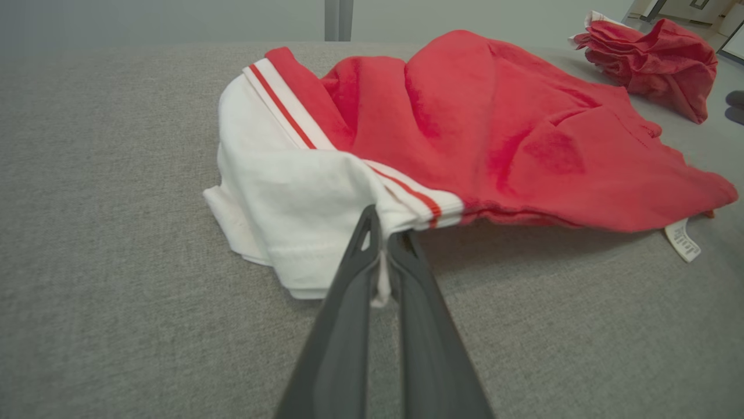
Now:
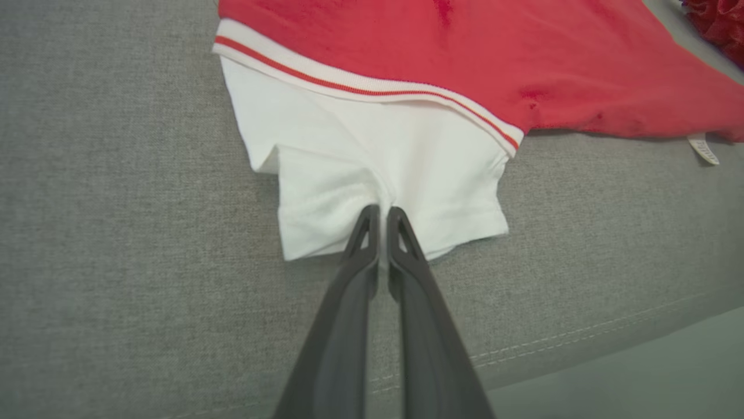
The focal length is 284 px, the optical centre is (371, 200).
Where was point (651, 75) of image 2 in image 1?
[595, 163]
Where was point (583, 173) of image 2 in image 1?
[563, 327]
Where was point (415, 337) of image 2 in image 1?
on the gripper
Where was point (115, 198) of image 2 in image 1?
out of view
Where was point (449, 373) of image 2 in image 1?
on the gripper
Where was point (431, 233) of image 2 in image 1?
out of view
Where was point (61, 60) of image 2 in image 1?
out of view
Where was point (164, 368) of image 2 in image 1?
out of view
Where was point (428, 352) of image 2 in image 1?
on the gripper
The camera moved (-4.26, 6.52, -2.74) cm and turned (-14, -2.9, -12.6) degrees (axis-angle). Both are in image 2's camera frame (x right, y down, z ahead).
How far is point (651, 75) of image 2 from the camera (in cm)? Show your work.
Match in image 1: (595, 163)
Lens distortion: too large to triangulate
Depth by eye ≈ 22.4 cm
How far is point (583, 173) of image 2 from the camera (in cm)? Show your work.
Match in image 1: (563, 327)
Lens distortion: small
With the camera's turn undone = (563, 327) rotated by (14, 2.9, 12.6) degrees = (542, 291)
Parallax in y = 291 - 173 = 118 px
Pixels from centre = 291 - 200 = 91 px
Depth = (focal length * move down - pixels from centre * move ahead) / parallax = (284 * 6.52 - 91 * (-2.74)) / 118 = (1851.68 - (-249.34)) / 118 = 2101.02 / 118 = 17.8 cm
